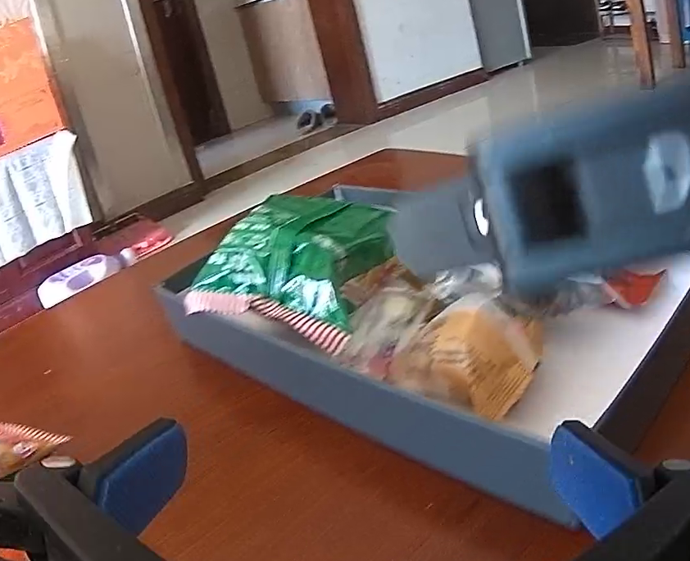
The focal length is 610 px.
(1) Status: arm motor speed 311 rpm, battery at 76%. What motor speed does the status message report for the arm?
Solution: The reported arm motor speed is 311 rpm.
(2) Between the spot near x=282, y=485 and the blue tray near x=372, y=407, what's the distance?
Solution: Taking depth into account, the spot near x=282, y=485 and the blue tray near x=372, y=407 are 0.054 meters apart.
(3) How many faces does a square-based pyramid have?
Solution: Five faces
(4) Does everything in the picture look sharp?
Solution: No, parts have motion blur
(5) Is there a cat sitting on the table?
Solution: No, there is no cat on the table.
(6) Is the spot at pixel x=43, y=349 more than 0.6 meters from where the picture was taken?
Solution: no
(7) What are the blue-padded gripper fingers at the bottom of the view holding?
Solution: They aren't holding anything; the space between them is empty.
(8) Is the camera more than 0.1 meters away from the spot near x=282, y=485?
Solution: yes
